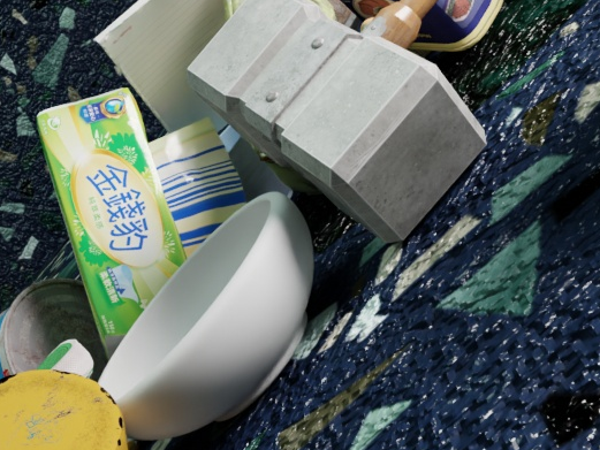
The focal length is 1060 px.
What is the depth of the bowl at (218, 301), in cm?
64.0
